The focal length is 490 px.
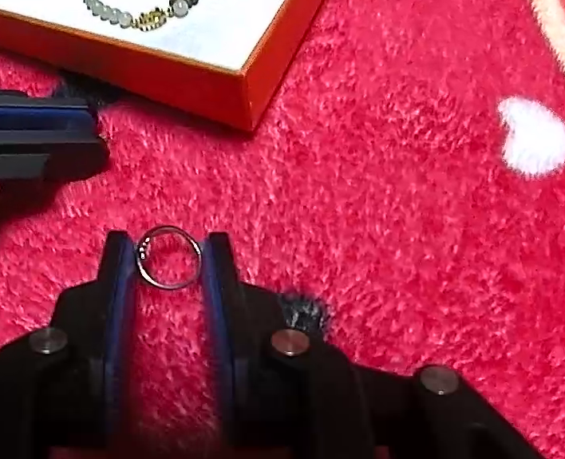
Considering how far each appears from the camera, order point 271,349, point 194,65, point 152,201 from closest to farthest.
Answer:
point 271,349
point 194,65
point 152,201

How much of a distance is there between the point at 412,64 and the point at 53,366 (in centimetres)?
14.8

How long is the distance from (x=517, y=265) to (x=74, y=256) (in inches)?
5.17

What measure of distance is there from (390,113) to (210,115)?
0.060 m

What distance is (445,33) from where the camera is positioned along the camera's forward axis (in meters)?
0.170

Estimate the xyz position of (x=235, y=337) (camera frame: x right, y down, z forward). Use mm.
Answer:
(-8, 20, 90)

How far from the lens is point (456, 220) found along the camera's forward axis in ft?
0.464

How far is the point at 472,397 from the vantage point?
0.255ft

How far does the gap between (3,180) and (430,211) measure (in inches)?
4.87

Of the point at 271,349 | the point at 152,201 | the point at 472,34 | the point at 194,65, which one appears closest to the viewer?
the point at 271,349

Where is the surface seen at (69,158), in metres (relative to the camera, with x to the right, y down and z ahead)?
(-0.064, -0.020, 0.137)

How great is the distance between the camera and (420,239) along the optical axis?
0.140 metres

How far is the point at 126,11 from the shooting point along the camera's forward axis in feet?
0.575

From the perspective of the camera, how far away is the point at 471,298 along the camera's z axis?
0.432ft

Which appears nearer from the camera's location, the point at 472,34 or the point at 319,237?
the point at 319,237

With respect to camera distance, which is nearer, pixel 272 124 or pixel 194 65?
pixel 194 65

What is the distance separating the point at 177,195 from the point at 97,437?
8.9 cm

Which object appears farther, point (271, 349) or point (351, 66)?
point (351, 66)

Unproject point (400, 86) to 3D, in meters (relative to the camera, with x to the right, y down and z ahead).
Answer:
(0.042, -0.047, 0.161)

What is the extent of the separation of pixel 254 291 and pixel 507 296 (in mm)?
76

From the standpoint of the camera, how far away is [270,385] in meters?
0.082

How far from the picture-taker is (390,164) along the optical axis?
0.492 ft

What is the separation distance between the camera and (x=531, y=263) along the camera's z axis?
134mm
